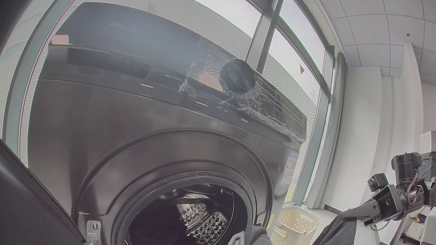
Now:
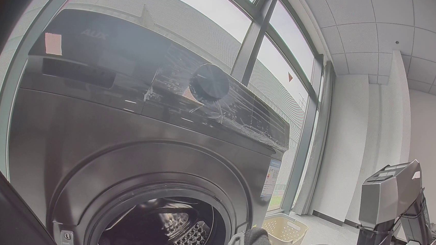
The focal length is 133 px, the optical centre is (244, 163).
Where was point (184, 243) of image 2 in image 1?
[202, 232]
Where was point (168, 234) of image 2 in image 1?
[186, 225]
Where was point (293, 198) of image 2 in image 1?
[305, 191]
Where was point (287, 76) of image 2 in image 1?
[299, 68]
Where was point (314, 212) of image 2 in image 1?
[325, 206]
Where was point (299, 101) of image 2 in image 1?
[310, 93]
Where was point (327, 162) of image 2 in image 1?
[339, 156]
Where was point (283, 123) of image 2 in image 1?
[301, 115]
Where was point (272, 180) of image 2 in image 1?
[290, 170]
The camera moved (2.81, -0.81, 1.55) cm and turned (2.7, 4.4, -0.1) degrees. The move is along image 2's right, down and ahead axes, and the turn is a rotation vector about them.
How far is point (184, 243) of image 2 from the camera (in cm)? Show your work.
Match in image 1: (202, 232)
Lens distortion: too large to triangulate
Depth by eye ≈ 47.2 cm
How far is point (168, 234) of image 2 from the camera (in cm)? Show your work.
Match in image 1: (186, 225)
Lens distortion: too large to triangulate
Depth by eye ≈ 46.0 cm
